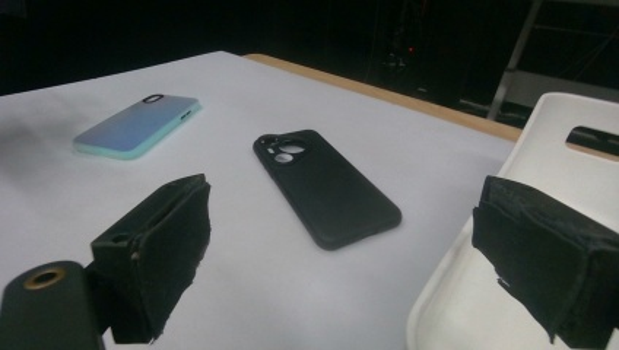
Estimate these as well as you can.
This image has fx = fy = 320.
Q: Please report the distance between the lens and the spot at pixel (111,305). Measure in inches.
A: I'd estimate 2.4 inches.
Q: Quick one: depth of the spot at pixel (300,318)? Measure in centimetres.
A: Maybe 19.0 centimetres.
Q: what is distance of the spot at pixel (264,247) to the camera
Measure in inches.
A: Maybe 9.2 inches.
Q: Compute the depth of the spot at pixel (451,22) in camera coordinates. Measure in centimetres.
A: The spot at pixel (451,22) sits about 164.1 centimetres away.
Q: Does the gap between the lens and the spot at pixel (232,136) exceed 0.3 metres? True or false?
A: True.
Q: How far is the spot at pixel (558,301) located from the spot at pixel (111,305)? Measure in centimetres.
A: About 8.9 centimetres apart.
